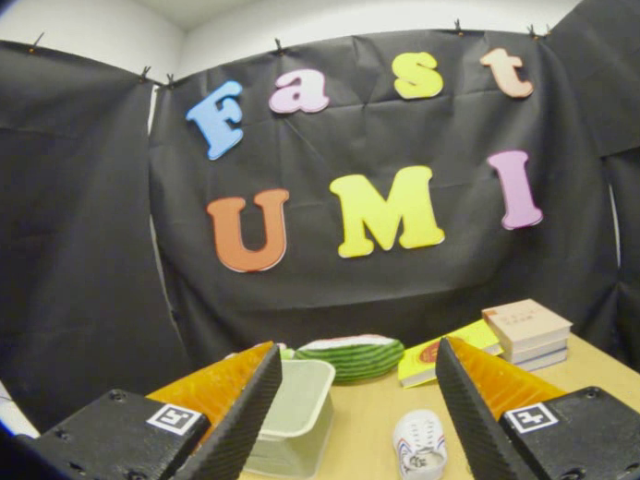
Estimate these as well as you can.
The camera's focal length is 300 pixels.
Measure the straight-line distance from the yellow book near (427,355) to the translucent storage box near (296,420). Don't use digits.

Forty centimetres.

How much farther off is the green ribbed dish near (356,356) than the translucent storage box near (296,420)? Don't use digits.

Fifteen centimetres.

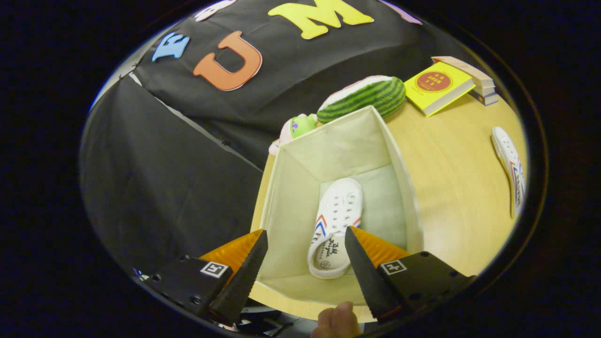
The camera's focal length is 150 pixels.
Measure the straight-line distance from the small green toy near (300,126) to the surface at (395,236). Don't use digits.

Forty-one centimetres.

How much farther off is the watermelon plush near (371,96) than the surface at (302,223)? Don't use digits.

Five centimetres.

